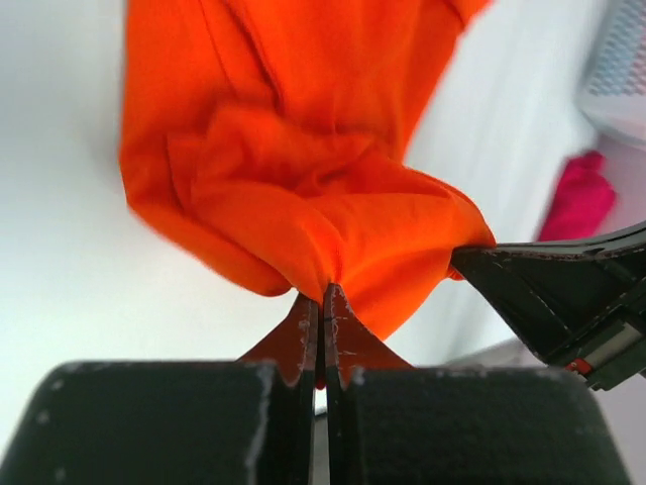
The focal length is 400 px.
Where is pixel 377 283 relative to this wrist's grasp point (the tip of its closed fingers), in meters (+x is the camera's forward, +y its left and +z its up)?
(0.046, -0.027, -0.001)

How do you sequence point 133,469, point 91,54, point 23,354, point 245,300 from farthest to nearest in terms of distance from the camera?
point 245,300 > point 23,354 > point 91,54 > point 133,469

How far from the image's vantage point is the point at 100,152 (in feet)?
0.60

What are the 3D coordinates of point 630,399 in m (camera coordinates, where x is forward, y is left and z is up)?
(0.657, -0.511, -0.258)

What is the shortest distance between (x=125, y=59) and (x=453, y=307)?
1.468 ft

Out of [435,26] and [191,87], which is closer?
[191,87]

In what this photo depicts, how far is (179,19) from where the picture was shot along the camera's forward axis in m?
0.18

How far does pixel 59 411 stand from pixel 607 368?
0.24m

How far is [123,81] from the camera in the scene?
179 mm

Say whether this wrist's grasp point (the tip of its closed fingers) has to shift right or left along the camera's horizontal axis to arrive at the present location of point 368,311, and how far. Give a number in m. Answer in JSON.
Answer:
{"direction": "right", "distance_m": 0.023}

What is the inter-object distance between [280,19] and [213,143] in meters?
0.08

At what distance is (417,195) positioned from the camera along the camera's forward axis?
0.21 m

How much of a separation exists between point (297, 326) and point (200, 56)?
6.10 inches

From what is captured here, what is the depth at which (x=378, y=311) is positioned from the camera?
19.8cm

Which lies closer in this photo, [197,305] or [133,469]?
[133,469]

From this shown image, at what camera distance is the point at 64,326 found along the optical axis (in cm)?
19.6

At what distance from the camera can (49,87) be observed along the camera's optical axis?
162 millimetres

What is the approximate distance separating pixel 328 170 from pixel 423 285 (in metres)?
0.09

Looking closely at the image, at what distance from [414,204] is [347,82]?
0.10 metres

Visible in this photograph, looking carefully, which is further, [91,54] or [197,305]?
[197,305]

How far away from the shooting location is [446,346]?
1.745 feet

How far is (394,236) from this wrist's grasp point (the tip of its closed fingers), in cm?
5.5

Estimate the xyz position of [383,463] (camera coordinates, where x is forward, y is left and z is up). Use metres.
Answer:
(0.030, -0.004, -0.017)

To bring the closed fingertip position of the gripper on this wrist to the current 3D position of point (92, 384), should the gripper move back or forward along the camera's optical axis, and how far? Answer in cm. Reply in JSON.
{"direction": "back", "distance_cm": 11.6}

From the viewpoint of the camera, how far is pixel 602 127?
0.63 m

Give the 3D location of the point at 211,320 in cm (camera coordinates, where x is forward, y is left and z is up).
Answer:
(25.6, 7.5, -4.9)

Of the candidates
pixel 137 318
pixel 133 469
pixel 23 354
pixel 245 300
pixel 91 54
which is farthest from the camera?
pixel 245 300
